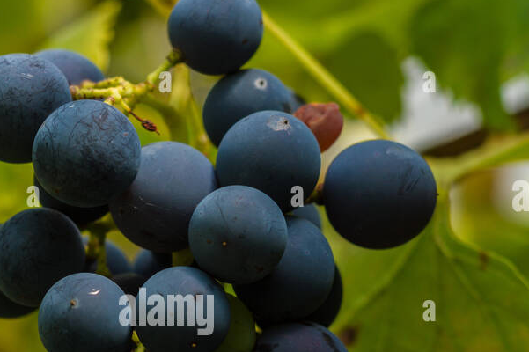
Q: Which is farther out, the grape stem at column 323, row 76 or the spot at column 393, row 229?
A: The grape stem at column 323, row 76, it's more distant.
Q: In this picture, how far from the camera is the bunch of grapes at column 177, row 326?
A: Estimated at 16.0 cm.
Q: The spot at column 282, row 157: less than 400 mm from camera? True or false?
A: True
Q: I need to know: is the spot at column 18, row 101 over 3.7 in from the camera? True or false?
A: True
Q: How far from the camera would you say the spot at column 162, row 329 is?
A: I'd estimate 16.1 cm.
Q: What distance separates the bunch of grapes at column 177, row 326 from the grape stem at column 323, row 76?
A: approx 7.0 cm
